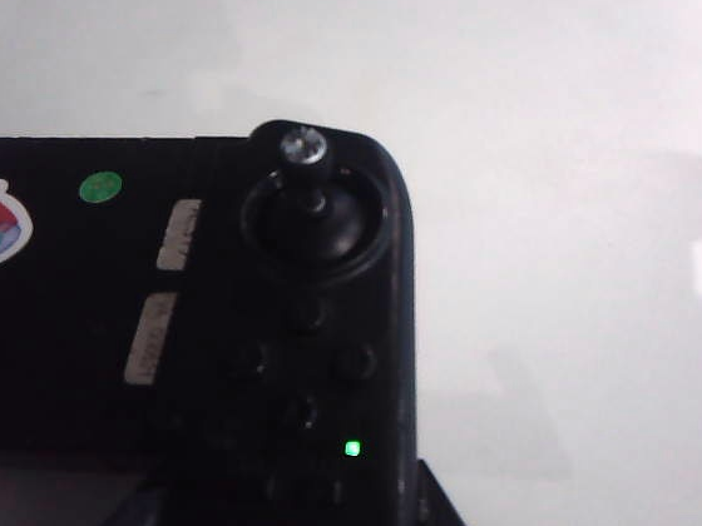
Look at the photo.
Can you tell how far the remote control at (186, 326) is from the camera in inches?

4.0

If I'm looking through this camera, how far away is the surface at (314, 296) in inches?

3.9

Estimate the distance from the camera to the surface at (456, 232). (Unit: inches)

6.0

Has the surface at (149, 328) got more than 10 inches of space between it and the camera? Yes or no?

No

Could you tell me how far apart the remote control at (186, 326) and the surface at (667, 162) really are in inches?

5.5

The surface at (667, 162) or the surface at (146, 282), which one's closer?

surface at (146, 282)

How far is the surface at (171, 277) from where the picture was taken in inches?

4.6

